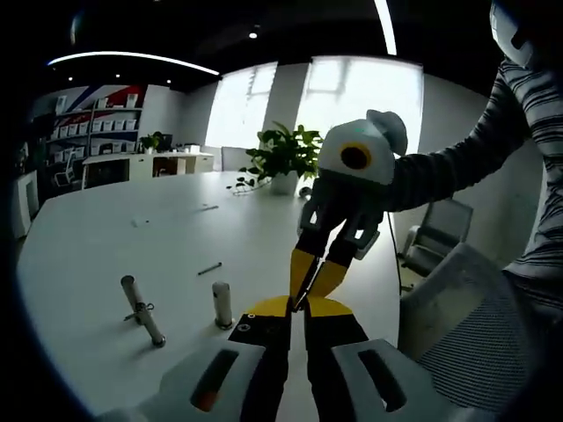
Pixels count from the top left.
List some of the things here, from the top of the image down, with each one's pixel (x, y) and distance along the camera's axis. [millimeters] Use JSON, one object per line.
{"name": "green potted plant", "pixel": [149, 142], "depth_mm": 2259}
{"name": "green potted plant", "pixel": [284, 156], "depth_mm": 848}
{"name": "gray mesh chair", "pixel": [445, 224], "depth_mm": 1566}
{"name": "metal cylinder", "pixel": [223, 319], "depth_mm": 184}

